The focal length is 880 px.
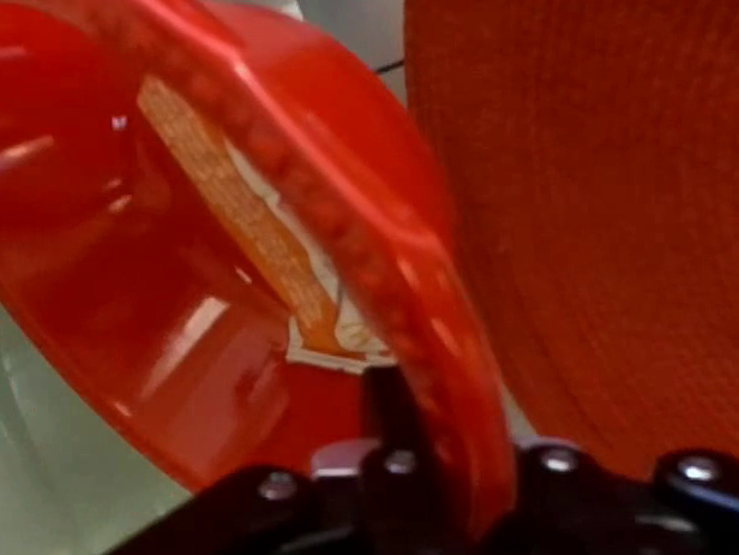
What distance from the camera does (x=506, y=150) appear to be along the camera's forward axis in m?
0.28

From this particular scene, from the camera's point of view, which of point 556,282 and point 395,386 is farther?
point 556,282

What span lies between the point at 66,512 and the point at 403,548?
2.063 feet

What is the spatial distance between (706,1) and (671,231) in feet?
0.21

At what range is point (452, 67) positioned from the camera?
28.3 centimetres

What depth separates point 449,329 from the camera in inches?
4.50

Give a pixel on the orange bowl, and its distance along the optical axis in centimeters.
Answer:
(109, 225), 21.8 centimeters

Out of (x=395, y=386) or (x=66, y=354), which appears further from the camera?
(x=66, y=354)

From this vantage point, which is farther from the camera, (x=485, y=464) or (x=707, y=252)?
(x=707, y=252)

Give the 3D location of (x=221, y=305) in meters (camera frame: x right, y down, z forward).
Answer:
(-0.039, 0.007, 0.226)

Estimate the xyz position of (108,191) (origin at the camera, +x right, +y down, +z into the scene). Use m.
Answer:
(-0.066, -0.022, 0.216)

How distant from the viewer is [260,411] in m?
0.22

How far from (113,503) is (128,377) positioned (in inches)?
15.46

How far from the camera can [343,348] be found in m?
0.20

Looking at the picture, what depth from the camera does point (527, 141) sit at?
0.908 ft

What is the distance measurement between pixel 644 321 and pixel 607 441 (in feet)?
0.18

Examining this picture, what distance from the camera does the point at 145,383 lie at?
0.22 m

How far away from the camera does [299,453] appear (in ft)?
0.69
